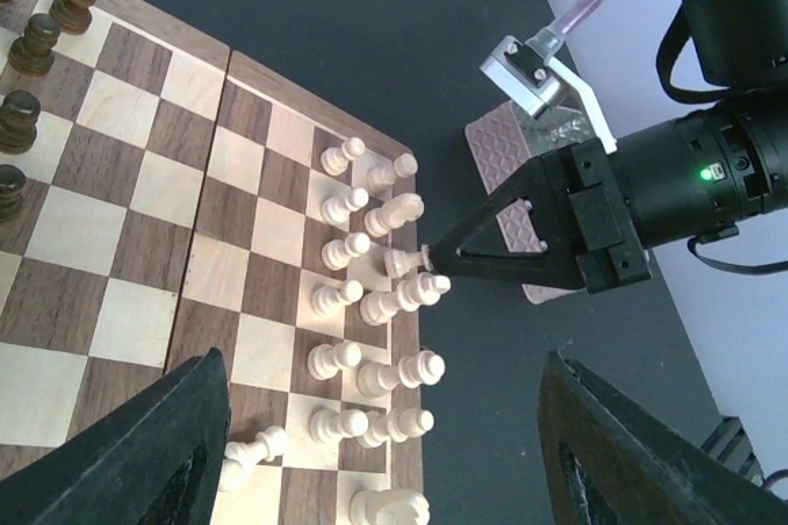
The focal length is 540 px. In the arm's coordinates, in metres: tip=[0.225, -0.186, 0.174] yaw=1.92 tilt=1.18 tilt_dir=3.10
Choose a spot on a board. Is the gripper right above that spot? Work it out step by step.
Board: at (167, 238)
Spot straight below the gripper: (114, 459)
Gap right in the image ≈ -0.002 m
Gap up in the image ≈ 0.086 m
Image right, in the arm's axes = (cos(yaw), sin(yaw)) = (cos(1.92), sin(1.92)) = (-0.342, 0.940)
Image up, in the arm's axes = (-sin(yaw), cos(yaw)) = (-0.940, -0.342)
Move = gap right * image right + gap up * image up = -0.002 * (-0.342, 0.940) + 0.086 * (-0.940, -0.342) = (-0.080, -0.031) m
Goal = tip + move = (0.225, -0.186) + (-0.080, -0.031) = (0.145, -0.217) m
Length of the move = sqrt((-0.080)^2 + (-0.031)^2) = 0.086 m
Lined up (within 0.02 m)? 0.086 >= 0.02, so no
